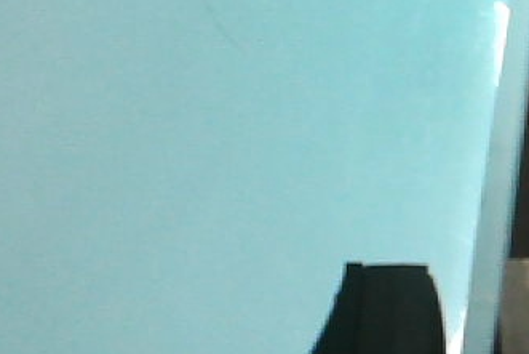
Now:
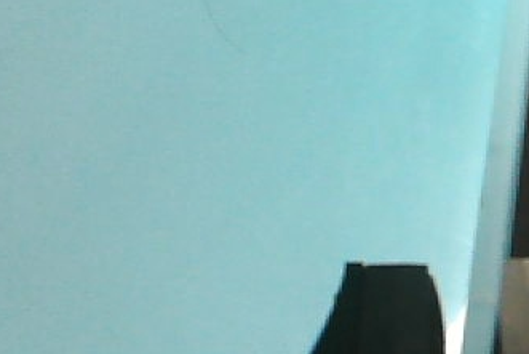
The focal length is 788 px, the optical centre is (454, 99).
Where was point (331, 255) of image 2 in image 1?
[329, 255]
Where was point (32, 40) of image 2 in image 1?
[32, 41]
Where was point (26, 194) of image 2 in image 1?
[26, 196]
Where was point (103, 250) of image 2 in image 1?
[103, 252]
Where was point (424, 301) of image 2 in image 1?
on the gripper
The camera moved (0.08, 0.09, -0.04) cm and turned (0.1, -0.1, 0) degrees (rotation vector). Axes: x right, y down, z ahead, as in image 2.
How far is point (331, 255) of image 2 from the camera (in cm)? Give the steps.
Same point in image 1: (329, 255)
Lens distortion: small
Without the rotation = (329, 255) rotated by (-0.1, 0.1, 0) degrees = (330, 256)
Disparity in x = 330 - 331 = -1 px, too small to triangulate
Estimated depth ≈ 20.3 cm
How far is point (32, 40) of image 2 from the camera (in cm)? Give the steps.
Same point in image 1: (32, 41)
Lens distortion: small
Without the rotation = (32, 41) rotated by (-0.1, 0.1, 0) degrees = (34, 42)
Disparity in x = 34 - 32 = 2 px, too small to triangulate
Estimated depth ≈ 22.5 cm
